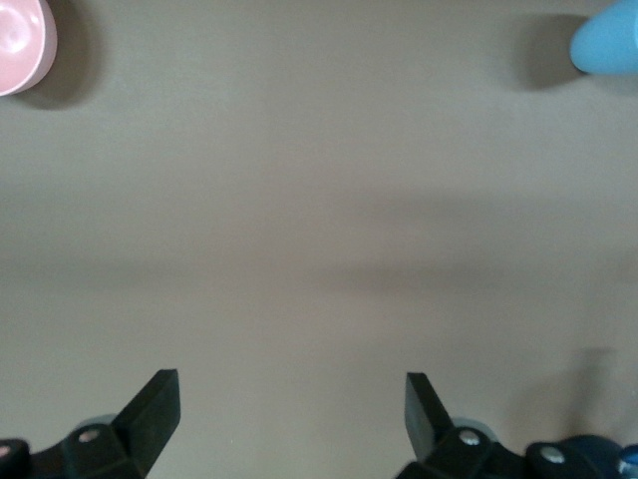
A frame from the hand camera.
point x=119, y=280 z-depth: 47.1 cm
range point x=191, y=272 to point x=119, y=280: 9.0 cm
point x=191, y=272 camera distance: 47.3 cm
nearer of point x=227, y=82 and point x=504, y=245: Point x=227, y=82
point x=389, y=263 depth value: 48.1 cm
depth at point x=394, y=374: 52.6 cm
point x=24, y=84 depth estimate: 36.1 cm
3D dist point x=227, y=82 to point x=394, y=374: 42.2 cm
